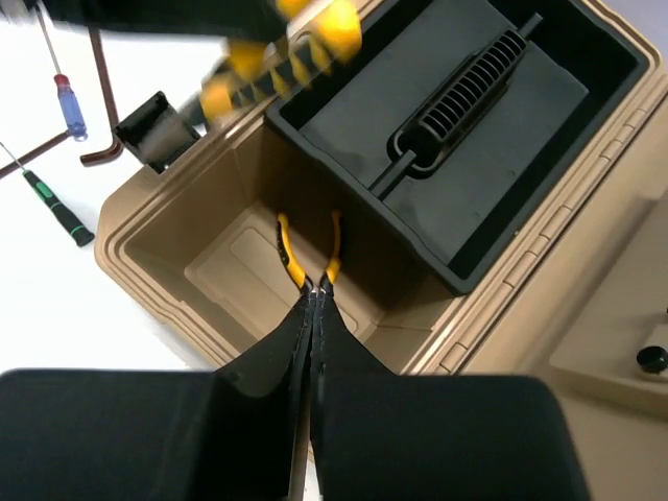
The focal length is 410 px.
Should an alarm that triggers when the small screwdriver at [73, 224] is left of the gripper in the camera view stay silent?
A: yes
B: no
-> B: no
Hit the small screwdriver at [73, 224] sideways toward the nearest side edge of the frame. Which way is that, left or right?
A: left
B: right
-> A: left
